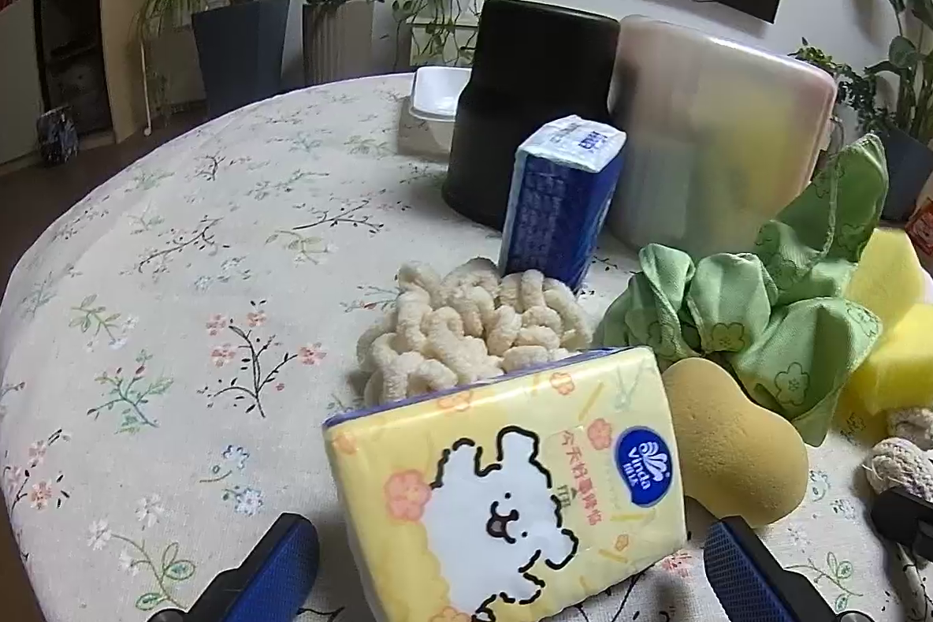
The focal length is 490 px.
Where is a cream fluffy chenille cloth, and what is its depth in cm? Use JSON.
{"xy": [467, 326], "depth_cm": 13.2}
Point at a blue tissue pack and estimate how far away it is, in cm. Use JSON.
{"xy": [568, 162], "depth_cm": 12.3}
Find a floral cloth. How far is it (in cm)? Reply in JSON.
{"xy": [174, 355], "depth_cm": 14.9}
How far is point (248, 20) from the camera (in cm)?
121.7
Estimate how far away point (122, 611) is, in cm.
8.6
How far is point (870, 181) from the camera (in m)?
0.121
